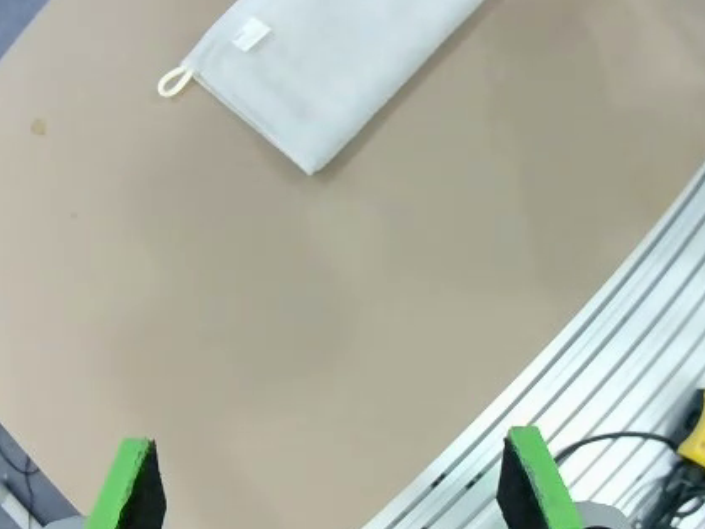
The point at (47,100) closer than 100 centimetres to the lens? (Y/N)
Y.
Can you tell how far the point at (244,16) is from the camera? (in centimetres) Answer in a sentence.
Relative to the camera, the point at (244,16) sits at a depth of 53.4 centimetres.
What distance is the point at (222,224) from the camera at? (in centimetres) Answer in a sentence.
The camera sees the point at (222,224) at a depth of 53.5 centimetres.
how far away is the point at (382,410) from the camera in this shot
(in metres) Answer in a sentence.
The estimated depth of the point at (382,410) from the camera is 0.521 metres.
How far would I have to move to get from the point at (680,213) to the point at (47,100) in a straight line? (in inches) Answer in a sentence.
Measured point to point, the point at (680,213) and the point at (47,100) are 27.4 inches apart.
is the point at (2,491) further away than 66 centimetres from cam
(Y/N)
Y.
